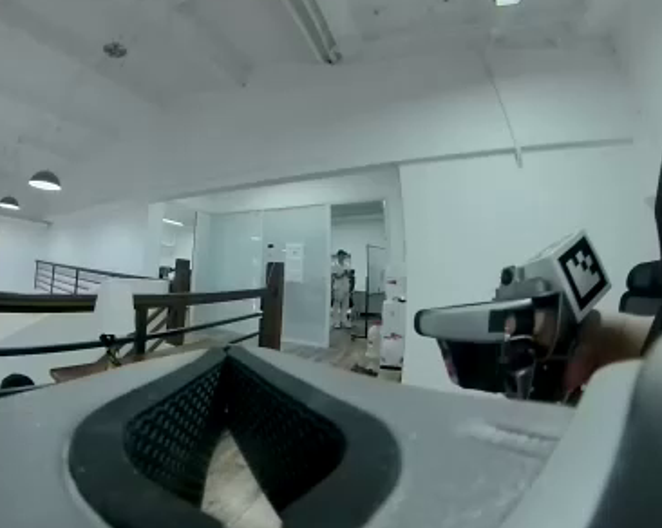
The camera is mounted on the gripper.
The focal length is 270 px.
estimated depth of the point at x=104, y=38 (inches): 62.1
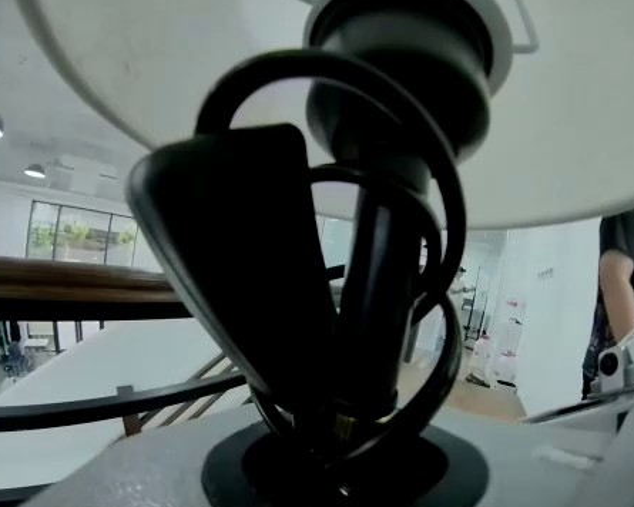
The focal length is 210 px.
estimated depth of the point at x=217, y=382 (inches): 16.3
